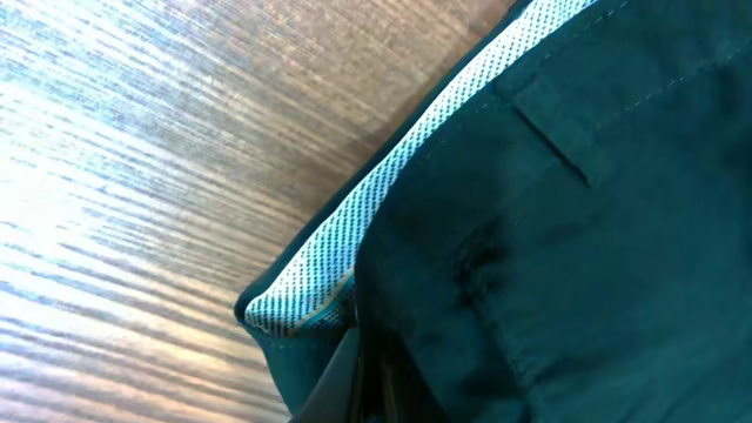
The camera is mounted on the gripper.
Horizontally, the dark fabric located at (555, 264) is offset from the gripper to the right.
Along the tool axis, the dark fabric located at (555, 264) sits beyond the tool tip by four centimetres.
